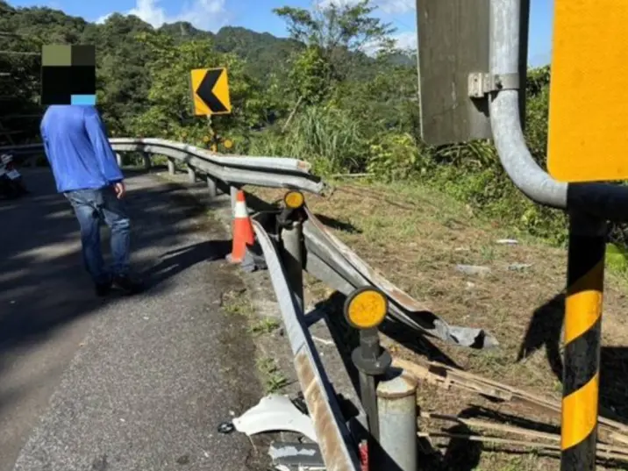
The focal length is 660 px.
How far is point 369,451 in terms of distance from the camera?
7.23 feet

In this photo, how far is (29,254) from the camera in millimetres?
7351

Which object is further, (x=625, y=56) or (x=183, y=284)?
(x=183, y=284)

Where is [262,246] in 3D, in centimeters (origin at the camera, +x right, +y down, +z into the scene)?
(-33, 7, 428)

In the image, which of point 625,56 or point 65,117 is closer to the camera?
point 625,56

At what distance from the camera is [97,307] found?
5497 millimetres

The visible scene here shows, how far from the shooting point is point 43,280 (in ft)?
20.9

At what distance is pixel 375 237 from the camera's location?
25.4 feet

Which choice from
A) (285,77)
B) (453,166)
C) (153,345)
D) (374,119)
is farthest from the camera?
(285,77)

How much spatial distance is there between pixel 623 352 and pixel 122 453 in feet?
12.6

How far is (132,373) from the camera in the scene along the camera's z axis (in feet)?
13.7

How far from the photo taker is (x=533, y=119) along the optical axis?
1066 centimetres

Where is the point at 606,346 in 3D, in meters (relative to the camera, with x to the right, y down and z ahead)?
(2.33, 0.88, 5.22)

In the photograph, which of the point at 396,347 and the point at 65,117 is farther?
the point at 65,117

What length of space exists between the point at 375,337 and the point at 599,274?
696mm

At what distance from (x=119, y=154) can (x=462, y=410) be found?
15.1 meters

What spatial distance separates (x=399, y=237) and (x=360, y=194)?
2595 mm

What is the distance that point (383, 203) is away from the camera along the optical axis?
32.0 feet

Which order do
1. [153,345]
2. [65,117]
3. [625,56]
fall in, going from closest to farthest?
1. [625,56]
2. [153,345]
3. [65,117]

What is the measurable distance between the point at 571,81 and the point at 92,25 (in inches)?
3266

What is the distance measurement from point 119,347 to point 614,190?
3782mm

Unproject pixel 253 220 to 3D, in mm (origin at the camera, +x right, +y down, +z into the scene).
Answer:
(-449, -110, 4862)

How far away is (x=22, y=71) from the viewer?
35.2 m
